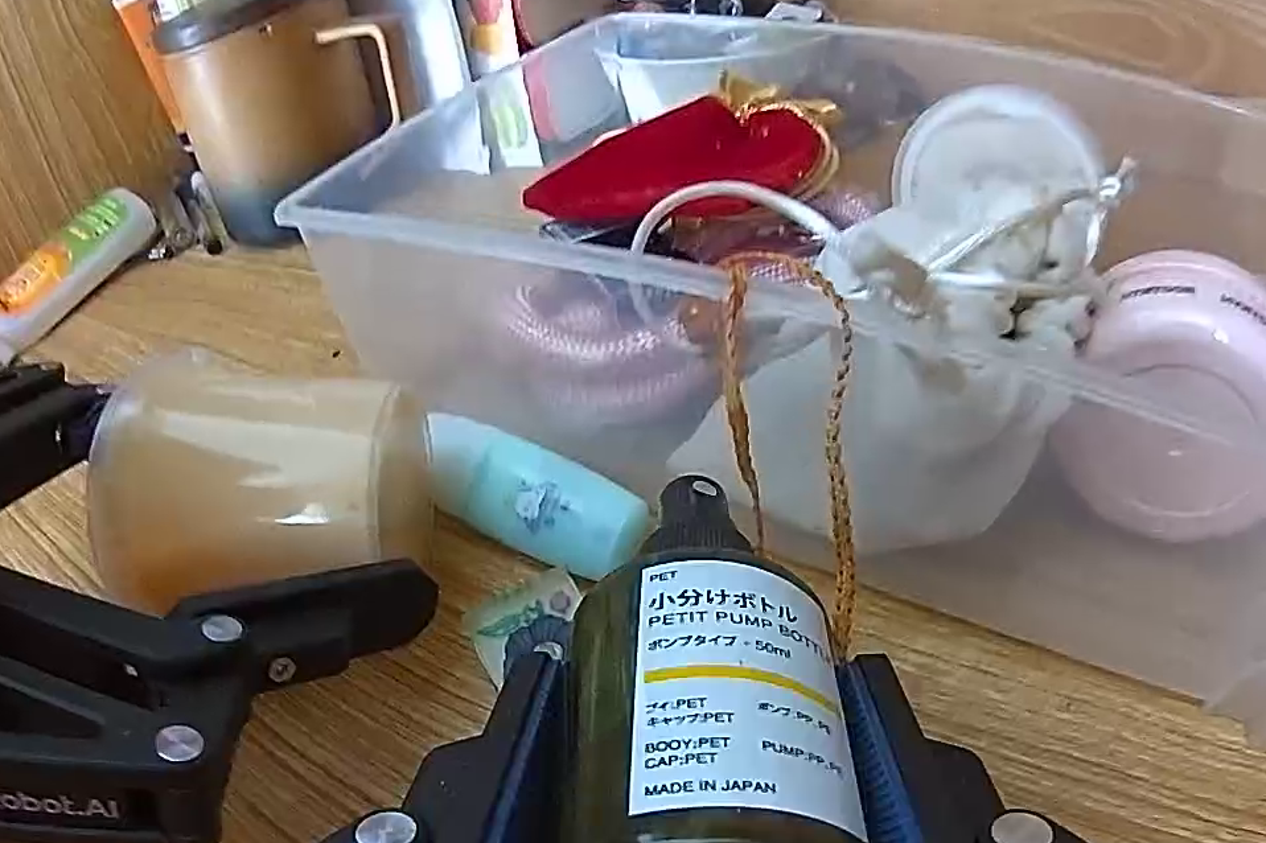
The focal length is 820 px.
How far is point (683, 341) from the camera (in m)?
0.13
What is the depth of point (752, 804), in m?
0.08
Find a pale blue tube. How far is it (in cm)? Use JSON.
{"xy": [538, 506], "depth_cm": 17.3}
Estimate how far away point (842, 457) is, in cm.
13.6
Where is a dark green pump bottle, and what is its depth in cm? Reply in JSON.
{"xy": [723, 764], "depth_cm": 8.4}
